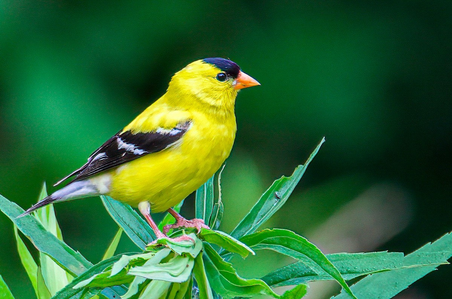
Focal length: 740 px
Relative to the camera, the american goldfinch sits at a depth of 349 mm.
The photo places point (210, 161) at a depth of 344 mm.
The scene depth at point (153, 124) is 364 mm.
Seen from the camera, point (220, 74) lies at a depth of 380 mm.
Point (220, 74) lies at a distance from the american goldfinch at (165, 144) of about 54 mm.
The camera's distance to point (184, 162) comes out to 343 mm.
